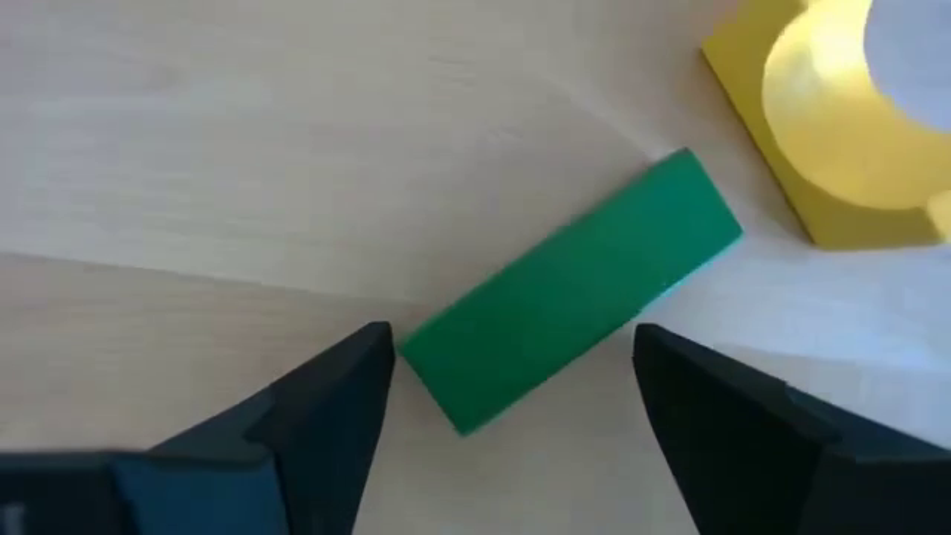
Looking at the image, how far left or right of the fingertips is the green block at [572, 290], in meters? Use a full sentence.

The TCP must translate sideways to align with the green block at [572, 290], by 0.011 meters to the right.

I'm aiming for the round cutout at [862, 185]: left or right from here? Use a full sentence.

Measured against the claw, the round cutout at [862, 185] lies right.

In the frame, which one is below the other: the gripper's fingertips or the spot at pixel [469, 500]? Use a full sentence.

The spot at pixel [469, 500] appears below the gripper's fingertips in the frame.

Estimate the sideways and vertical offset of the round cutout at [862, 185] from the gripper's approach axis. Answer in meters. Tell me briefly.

Shift 0.073 meters to the right and 0.036 meters up.

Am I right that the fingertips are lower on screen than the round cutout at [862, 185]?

Yes.

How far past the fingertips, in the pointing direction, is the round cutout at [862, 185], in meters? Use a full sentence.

Only counting the approach direction, the round cutout at [862, 185] is forward of the fingertip plane by 0.005 meters.

